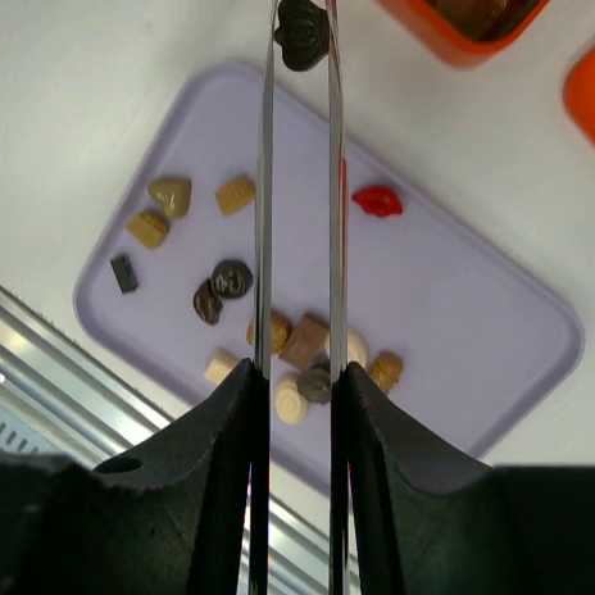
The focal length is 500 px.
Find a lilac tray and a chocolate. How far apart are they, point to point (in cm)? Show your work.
Lilac tray: pixel (485, 340), depth ≈ 34.0 cm
Chocolate: pixel (232, 278), depth ≈ 33.5 cm
Difference in the image plane ≈ 17.5 cm
Depth difference = 34.0 − 33.5 = 0.5 cm
Total distance = √(difference in the image plane² + depth difference²) = √(17.5² + 0.5²) = 17.5 cm
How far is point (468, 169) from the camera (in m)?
0.308
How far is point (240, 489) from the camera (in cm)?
9.8
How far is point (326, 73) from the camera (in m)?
0.302
